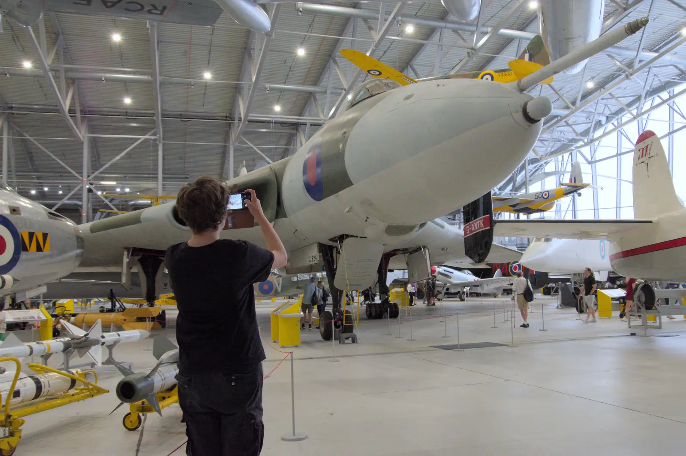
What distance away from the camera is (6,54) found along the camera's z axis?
1614 cm

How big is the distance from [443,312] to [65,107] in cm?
1487

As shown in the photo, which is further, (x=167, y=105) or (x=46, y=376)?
(x=167, y=105)

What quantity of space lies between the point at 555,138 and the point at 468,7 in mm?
23337

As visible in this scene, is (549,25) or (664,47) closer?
(549,25)

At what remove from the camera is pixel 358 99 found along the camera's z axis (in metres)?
5.61

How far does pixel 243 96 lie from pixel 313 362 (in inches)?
565

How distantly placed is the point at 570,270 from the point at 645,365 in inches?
545

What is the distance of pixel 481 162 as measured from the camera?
13.1 ft

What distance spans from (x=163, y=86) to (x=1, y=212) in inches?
558

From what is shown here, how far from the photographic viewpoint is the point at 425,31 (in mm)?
16406

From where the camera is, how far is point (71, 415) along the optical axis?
3832 millimetres

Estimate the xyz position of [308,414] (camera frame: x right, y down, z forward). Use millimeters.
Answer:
(-276, 1505, 3646)

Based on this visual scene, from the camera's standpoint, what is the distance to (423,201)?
4.61m

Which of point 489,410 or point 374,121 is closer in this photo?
point 489,410

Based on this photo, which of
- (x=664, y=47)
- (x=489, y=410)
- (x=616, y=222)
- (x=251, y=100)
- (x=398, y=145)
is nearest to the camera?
(x=489, y=410)

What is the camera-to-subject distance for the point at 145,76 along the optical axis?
17094 millimetres

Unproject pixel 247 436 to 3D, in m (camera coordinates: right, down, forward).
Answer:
(-0.36, 0.79, 1.71)

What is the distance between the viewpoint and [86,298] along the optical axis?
54.3 feet

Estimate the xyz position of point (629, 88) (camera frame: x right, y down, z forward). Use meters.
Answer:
(15.85, -7.72, 24.91)

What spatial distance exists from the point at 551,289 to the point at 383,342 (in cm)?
2902

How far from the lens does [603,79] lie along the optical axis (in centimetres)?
2314

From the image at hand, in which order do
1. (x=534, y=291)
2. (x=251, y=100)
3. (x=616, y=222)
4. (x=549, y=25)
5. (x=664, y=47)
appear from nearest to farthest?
1. (x=616, y=222)
2. (x=549, y=25)
3. (x=251, y=100)
4. (x=664, y=47)
5. (x=534, y=291)
